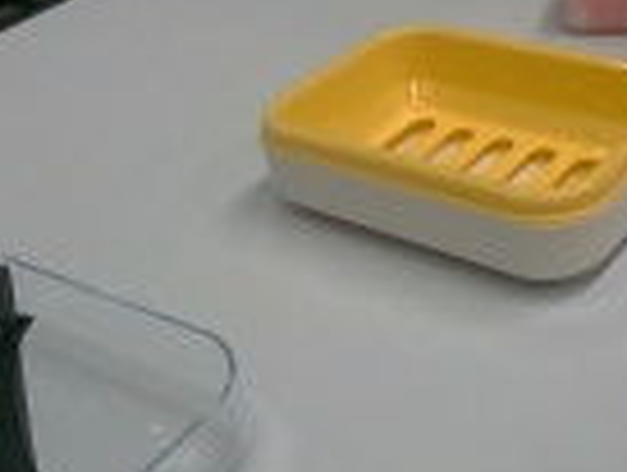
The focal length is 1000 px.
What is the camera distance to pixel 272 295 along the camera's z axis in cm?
32.3

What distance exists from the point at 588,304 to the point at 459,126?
0.104m

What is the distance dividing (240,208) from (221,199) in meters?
0.010

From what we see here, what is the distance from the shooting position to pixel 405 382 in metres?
0.278

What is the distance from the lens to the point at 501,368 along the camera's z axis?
27.5 cm

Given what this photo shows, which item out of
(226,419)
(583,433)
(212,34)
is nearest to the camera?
(583,433)

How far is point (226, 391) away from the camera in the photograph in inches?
11.09

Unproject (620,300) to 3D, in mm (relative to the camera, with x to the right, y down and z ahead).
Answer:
(92, 19, 290)

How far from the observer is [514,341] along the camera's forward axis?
28.4 cm

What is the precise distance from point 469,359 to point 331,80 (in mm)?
132

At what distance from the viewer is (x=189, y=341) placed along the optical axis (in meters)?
0.309

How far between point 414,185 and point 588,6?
179 millimetres

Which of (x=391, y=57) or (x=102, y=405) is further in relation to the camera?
(x=391, y=57)

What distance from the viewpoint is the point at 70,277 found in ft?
1.165

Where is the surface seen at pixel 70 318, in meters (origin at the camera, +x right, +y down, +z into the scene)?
(-0.078, 0.027, 0.332)

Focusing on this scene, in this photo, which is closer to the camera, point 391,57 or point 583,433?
point 583,433

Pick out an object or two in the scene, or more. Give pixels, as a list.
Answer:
- clear plastic tray [139, 414]

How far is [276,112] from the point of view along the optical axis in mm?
348
